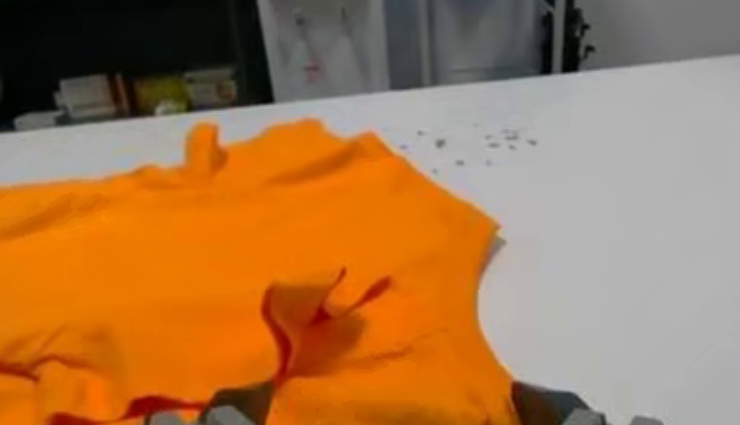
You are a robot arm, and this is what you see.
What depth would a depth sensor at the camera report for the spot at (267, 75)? 186.0 cm
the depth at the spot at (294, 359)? 27.4 cm
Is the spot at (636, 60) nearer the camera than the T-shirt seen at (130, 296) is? no
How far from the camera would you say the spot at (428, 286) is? 31.6 cm
